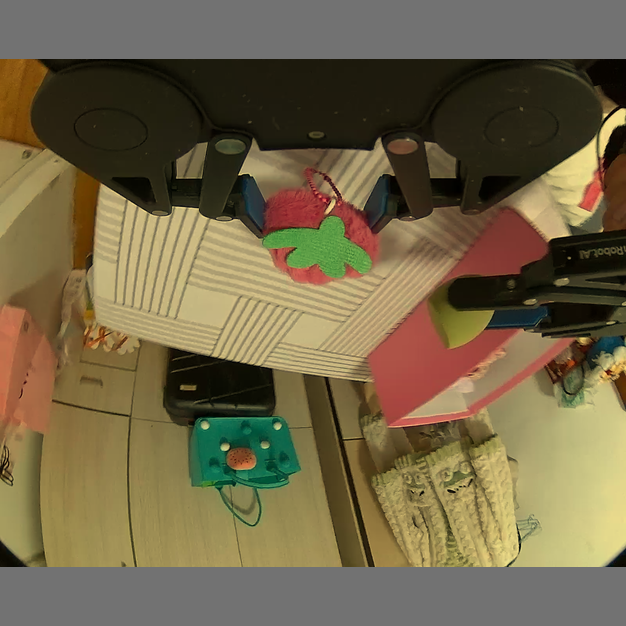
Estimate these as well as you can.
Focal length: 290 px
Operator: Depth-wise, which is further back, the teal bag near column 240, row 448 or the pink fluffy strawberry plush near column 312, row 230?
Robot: The teal bag, it's more distant.
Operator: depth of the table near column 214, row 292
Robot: About 264 millimeters from the camera.
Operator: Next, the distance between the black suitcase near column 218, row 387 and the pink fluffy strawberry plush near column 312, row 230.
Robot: They're about 774 millimeters apart.
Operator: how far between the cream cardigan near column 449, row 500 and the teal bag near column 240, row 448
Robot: Around 738 millimeters, point to point.
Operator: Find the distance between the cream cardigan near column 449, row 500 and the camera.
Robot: Depth: 756 millimeters.
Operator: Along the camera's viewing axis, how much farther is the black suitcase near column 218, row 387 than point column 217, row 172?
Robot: Something like 717 millimeters.
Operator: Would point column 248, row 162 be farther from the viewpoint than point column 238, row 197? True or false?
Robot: True.
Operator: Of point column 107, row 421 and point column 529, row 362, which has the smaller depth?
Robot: I'd say point column 529, row 362.
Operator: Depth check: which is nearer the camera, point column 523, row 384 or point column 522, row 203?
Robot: The closer one is point column 522, row 203.
